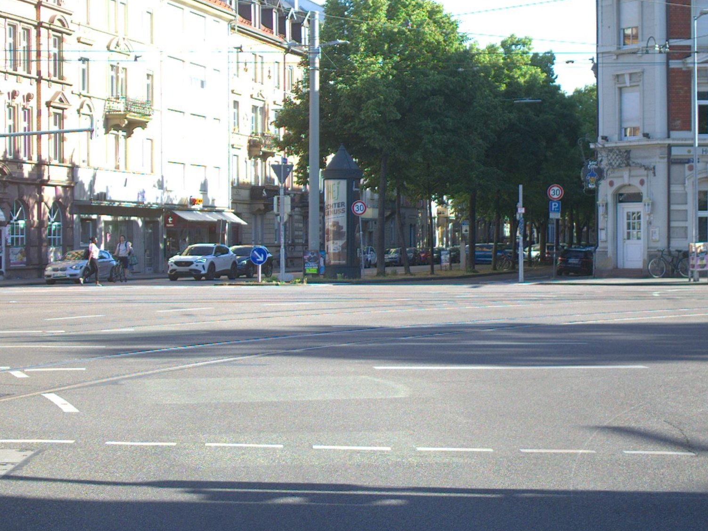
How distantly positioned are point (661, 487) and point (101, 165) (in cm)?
6963

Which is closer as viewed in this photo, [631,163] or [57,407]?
[57,407]

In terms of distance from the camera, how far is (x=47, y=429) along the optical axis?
11.5 meters

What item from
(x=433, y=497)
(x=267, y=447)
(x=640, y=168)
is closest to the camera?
(x=433, y=497)

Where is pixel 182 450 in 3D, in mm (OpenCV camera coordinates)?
(-1144, 1219, 10715)

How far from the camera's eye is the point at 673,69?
57.8 metres

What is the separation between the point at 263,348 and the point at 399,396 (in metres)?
5.46

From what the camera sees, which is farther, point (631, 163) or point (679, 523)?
point (631, 163)

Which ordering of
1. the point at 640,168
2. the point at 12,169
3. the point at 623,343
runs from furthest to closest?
the point at 12,169, the point at 640,168, the point at 623,343

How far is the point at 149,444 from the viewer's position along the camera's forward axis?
35.7ft

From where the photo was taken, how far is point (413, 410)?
43.6 ft

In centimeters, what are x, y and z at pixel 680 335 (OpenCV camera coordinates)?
(452, 95, 2245)

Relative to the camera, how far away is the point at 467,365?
17.4 meters

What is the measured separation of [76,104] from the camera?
74874mm

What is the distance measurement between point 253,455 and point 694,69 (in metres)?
49.7

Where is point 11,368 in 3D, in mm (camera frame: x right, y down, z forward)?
(-3539, 1060, 16616)

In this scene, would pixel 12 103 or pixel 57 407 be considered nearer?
pixel 57 407

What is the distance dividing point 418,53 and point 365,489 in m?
59.8

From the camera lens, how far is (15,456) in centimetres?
1004

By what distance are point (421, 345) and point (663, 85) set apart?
4024 cm

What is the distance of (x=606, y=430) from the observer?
1212 cm

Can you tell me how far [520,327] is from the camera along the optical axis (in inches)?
931

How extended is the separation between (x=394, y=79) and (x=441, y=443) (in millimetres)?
55709
